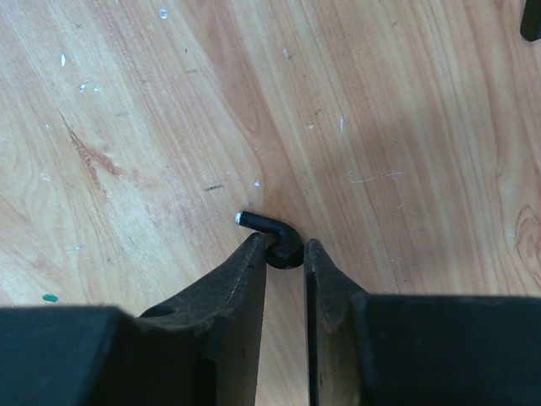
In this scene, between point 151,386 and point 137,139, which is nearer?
point 151,386

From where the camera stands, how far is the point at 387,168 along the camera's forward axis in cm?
14.2

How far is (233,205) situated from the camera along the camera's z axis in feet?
0.489

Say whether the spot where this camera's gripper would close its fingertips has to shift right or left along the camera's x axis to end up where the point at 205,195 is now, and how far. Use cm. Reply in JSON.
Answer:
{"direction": "left", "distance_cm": 3.2}

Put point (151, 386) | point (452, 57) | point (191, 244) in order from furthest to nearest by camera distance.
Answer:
point (191, 244) > point (452, 57) > point (151, 386)

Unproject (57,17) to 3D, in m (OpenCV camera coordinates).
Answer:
(-0.074, -0.065, 0.132)

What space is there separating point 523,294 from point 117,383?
0.188 meters

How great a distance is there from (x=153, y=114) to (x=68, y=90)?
3.1 cm

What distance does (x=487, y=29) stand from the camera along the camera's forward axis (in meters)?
0.126

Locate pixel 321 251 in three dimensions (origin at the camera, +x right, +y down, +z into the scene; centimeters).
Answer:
(1.8, 1.7, 12.7)

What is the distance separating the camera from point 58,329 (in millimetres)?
34

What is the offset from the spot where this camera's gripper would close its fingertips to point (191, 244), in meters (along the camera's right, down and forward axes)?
(-0.039, 0.000, 0.005)

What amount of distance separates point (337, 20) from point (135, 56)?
0.074 meters

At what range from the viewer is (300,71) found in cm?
13.3

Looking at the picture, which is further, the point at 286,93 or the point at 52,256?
the point at 52,256

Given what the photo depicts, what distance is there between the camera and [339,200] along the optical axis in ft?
0.482

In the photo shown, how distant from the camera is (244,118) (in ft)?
0.457

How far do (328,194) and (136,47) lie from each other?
0.090 meters

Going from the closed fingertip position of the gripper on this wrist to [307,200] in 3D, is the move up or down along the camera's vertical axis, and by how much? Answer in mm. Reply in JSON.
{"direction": "up", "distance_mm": 18}

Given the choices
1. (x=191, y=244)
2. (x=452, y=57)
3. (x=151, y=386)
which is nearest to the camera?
(x=151, y=386)

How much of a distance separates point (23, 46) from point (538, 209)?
0.211 metres

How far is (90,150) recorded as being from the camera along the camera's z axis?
14.5cm

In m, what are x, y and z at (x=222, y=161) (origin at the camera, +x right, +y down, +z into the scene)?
(-0.018, -0.016, 0.144)

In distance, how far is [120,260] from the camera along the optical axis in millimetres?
158

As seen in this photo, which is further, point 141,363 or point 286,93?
point 286,93

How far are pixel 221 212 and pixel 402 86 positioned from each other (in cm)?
8.6

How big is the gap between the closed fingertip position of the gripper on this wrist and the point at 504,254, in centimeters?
9.7
